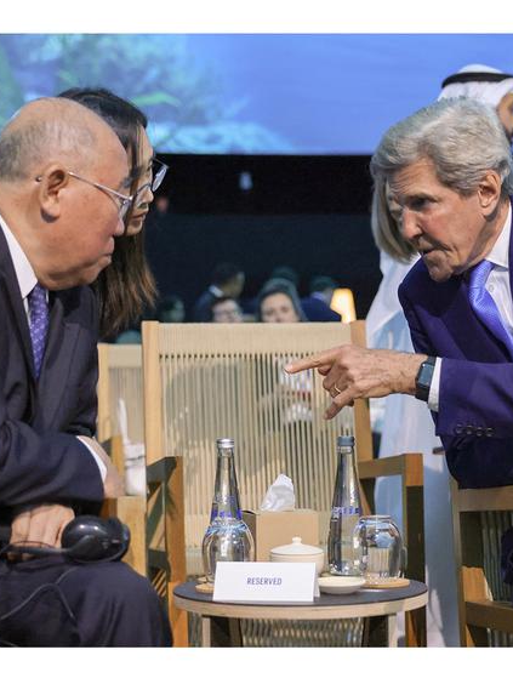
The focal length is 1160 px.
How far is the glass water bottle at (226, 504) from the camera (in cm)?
235.7
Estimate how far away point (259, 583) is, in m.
2.143
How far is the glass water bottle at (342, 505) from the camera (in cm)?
247.9
